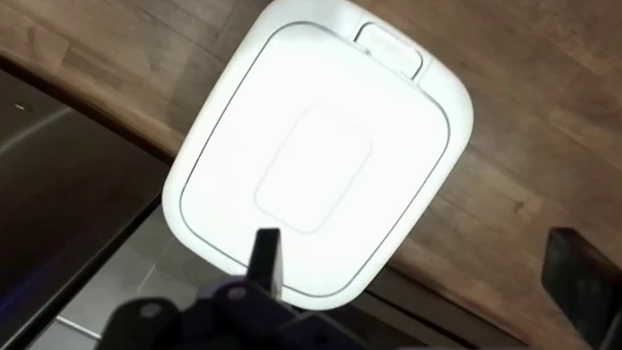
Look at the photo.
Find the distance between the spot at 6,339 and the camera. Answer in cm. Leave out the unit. 53.6
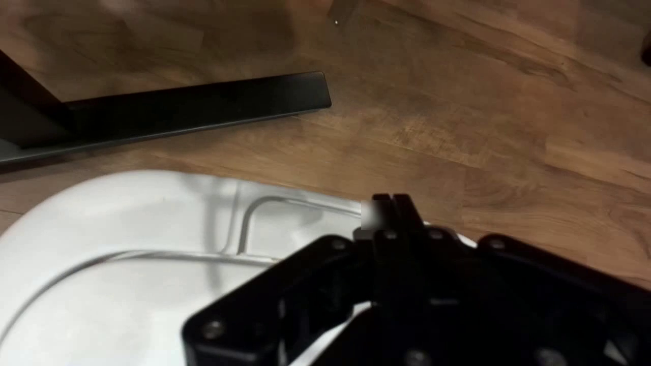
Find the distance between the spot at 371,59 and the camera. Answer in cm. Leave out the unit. 86.6
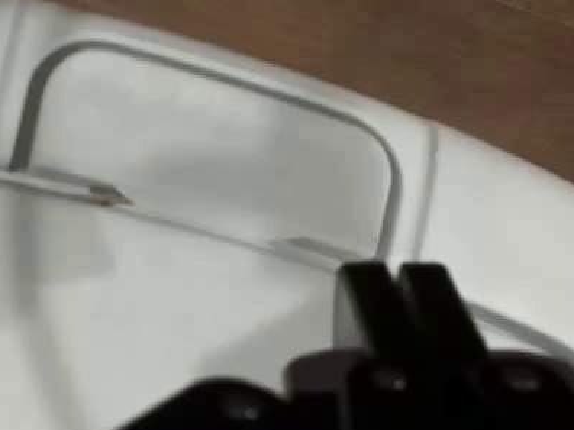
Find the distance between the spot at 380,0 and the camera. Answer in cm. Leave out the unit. 85.0
